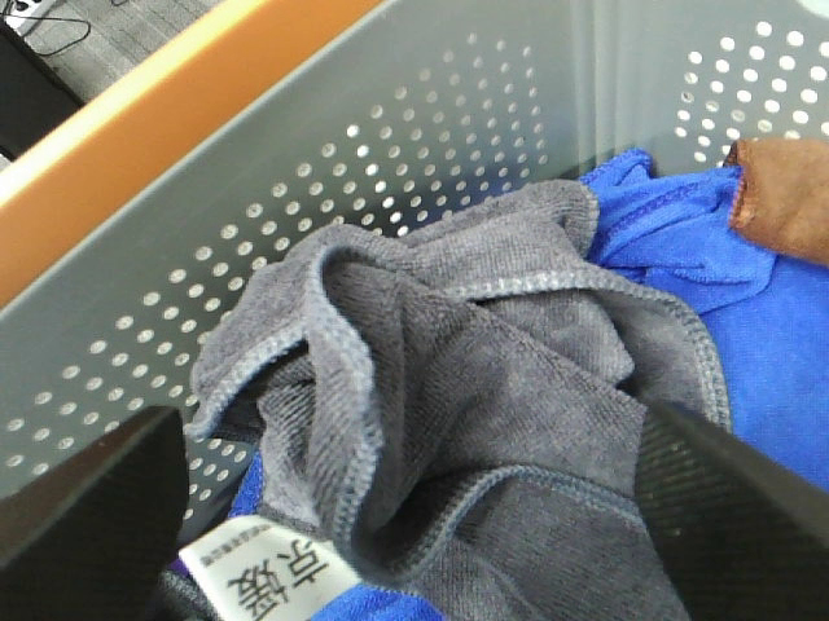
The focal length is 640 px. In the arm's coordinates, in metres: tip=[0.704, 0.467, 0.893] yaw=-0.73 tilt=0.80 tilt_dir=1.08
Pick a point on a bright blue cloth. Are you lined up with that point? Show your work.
Bright blue cloth: pixel (764, 337)
Spot straight below the gripper: (447, 475)
Error right in the picture ≈ 0.096 m
Error up in the picture ≈ 0.048 m
Picture right, in the arm's axes = (cos(yaw), sin(yaw)) = (cos(-0.73), sin(-0.73)) = (0.745, -0.667)
Picture up, in the arm's axes = (-sin(yaw), cos(yaw)) = (0.667, 0.745)
Move = error right × picture right + error up × picture up = 0.096 × (0.745, -0.667) + 0.048 × (0.667, 0.745) = (0.104, -0.028) m
New position = tip + move = (0.704, 0.467) + (0.104, -0.028) = (0.808, 0.439) m
Length of the move = √(0.104² + (-0.028)²) = 0.108 m
Lined up (within 0.02 m)? 0.108 ≥ 0.02, so no
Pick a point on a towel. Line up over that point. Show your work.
Towel: pixel (466, 390)
Spot straight below the gripper: (447, 475)
Error right in the picture ≈ 0.005 m
Error up in the picture ≈ 0.020 m
Picture right, in the arm's axes = (cos(yaw), sin(yaw)) = (cos(-0.73), sin(-0.73)) = (0.745, -0.667)
Picture up, in the arm's axes = (-sin(yaw), cos(yaw)) = (0.667, 0.745)
Move = error right × picture right + error up × picture up = 0.005 × (0.745, -0.667) + 0.020 × (0.667, 0.745) = (0.017, 0.012) m
New position = tip + move = (0.704, 0.467) + (0.017, 0.012) = (0.721, 0.479) m
Length of the move = √(0.017² + 0.012²) = 0.021 m
Already lined up (within 0.02 m)? 0.021 ≥ 0.02, so no
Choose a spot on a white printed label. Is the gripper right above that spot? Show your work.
White printed label: pixel (266, 584)
Spot straight below the gripper: (447, 475)
Error right in the picture ≈ -0.032 m
Error up in the picture ≈ -0.024 m
Picture right, in the arm's axes = (cos(yaw), sin(yaw)) = (cos(-0.73), sin(-0.73)) = (0.745, -0.667)
Picture up, in the arm's axes = (-sin(yaw), cos(yaw)) = (0.667, 0.745)
Move = error right × picture right + error up × picture up = -0.032 × (0.745, -0.667) + (-0.024) × (0.667, 0.745) = (-0.040, 0.003) m
New position = tip + move = (0.704, 0.467) + (-0.040, 0.003) = (0.664, 0.470) m
Length of the move = √((-0.040)² + 0.003²) = 0.040 m
Lined up (within 0.02 m)? 0.040 ≥ 0.02, so no
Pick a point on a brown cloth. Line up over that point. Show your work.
Brown cloth: pixel (784, 194)
Spot straight below the gripper: (447, 475)
Error right in the picture ≈ 0.108 m
Error up in the picture ≈ 0.095 m
Picture right, in the arm's axes = (cos(yaw), sin(yaw)) = (cos(-0.73), sin(-0.73)) = (0.745, -0.667)
Picture up, in the arm's axes = (-sin(yaw), cos(yaw)) = (0.667, 0.745)
Move = error right × picture right + error up × picture up = 0.108 × (0.745, -0.667) + 0.095 × (0.667, 0.745) = (0.144, -0.001) m
New position = tip + move = (0.704, 0.467) + (0.144, -0.001) = (0.848, 0.466) m
Length of the move = √(0.144² + (-0.001)²) = 0.144 m
Already lined up (within 0.02 m)? 0.144 ≥ 0.02, so no
